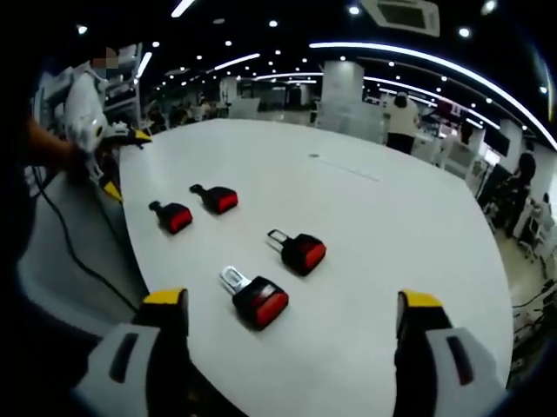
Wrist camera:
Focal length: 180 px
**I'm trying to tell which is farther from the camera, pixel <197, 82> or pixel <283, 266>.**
pixel <197, 82>

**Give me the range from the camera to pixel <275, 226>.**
31.1 cm

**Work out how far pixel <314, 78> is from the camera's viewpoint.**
459.7 cm

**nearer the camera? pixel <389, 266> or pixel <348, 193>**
pixel <389, 266>

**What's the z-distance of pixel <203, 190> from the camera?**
38.7 cm

